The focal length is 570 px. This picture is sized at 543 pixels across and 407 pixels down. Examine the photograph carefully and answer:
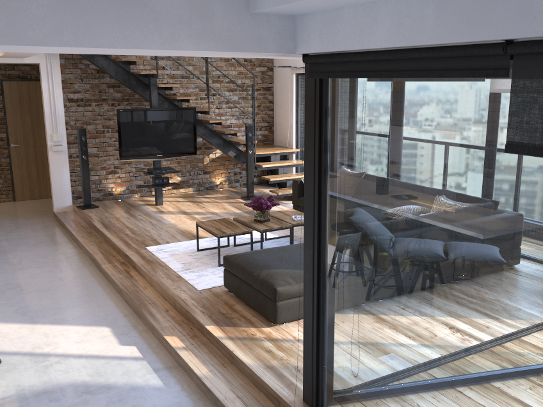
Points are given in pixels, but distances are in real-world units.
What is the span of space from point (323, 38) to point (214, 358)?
2578mm

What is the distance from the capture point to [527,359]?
204 cm

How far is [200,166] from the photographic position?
1006 centimetres

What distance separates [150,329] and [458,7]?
385 cm

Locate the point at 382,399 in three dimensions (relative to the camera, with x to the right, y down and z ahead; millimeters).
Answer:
(560, 990, 2827)

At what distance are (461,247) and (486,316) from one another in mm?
285

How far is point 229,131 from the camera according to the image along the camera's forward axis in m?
9.24

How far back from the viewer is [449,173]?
7.47 ft

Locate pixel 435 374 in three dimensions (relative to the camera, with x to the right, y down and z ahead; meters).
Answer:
(0.73, 0.76, 2.47)

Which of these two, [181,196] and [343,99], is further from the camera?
[181,196]

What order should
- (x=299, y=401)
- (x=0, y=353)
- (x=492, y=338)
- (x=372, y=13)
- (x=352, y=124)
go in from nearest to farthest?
(x=492, y=338) → (x=372, y=13) → (x=352, y=124) → (x=299, y=401) → (x=0, y=353)

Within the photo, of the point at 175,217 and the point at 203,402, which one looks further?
the point at 175,217

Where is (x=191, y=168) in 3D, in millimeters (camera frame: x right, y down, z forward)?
(-1399, -608, 9986)

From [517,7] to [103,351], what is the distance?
13.0 ft

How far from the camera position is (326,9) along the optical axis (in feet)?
8.55

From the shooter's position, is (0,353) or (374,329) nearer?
(374,329)

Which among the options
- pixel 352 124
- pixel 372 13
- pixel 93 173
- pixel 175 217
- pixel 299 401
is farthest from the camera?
pixel 93 173

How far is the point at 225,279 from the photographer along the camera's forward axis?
5.26m

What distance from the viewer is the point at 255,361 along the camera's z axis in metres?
3.96

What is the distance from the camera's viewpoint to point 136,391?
3.98 meters

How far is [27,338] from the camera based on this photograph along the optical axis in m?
4.84

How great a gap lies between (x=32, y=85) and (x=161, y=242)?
196 inches

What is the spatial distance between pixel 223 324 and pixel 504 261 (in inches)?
114
